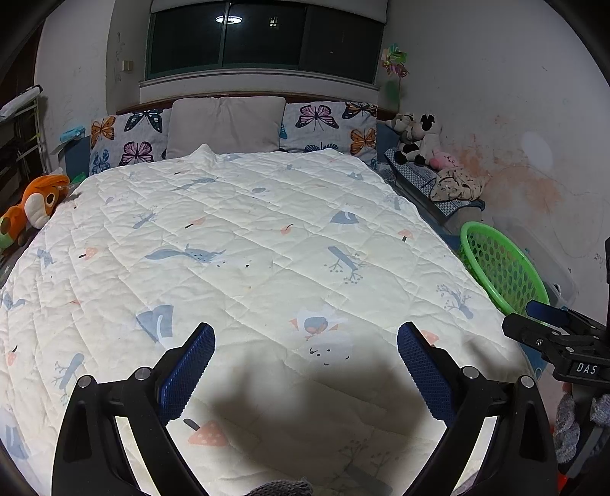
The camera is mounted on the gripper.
Question: Which one is more distant from the lens: pixel 269,78 or pixel 289,326?
Answer: Comparing pixel 269,78 with pixel 289,326, the object at greater depth is pixel 269,78.

Question: How far back from the lens is pixel 426,161?
Answer: The depth of pixel 426,161 is 1105 mm.

Question: Has pixel 355,187 got more than 900 mm of space between it and the camera? Reply YES or NO.
Answer: NO.

Question: Depth estimate for pixel 209,346, please.
Answer: Measured from the camera, pixel 209,346 is 101 mm away.

Question: Is distance camera to pixel 435,149 smaller than 630 mm? Reply YES or NO.
Answer: NO.

